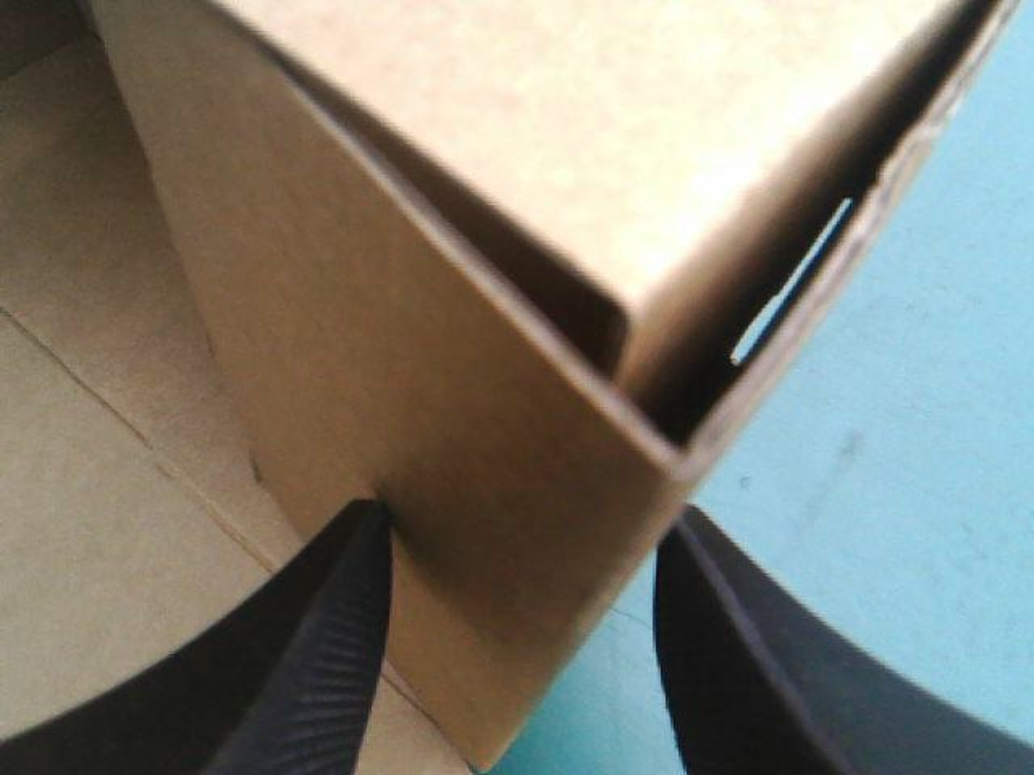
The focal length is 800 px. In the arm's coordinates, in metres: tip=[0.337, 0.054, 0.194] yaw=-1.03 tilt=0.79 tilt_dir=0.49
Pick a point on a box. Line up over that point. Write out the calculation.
Box: pixel (485, 323)
Spot straight below the gripper: (523, 559)
Error right in the image ≈ -0.008 m
Error up in the image ≈ 0.008 m
Image right, in the arm's axes = (cos(yaw), sin(yaw)) = (cos(-1.03), sin(-1.03)) = (0.515, -0.857)
Image up, in the arm's axes = (-sin(yaw), cos(yaw)) = (0.857, 0.515)
Move = error right * image right + error up * image up = -0.008 * (0.515, -0.857) + 0.008 * (0.857, 0.515) = (0.003, 0.011) m
Goal = tip + move = (0.337, 0.054) + (0.003, 0.011) = (0.340, 0.065) m
Distance to move = sqrt(0.003^2 + 0.011^2) = 0.011 m
Already lined up (within 0.02 m)? 0.011 < 0.02, so yes
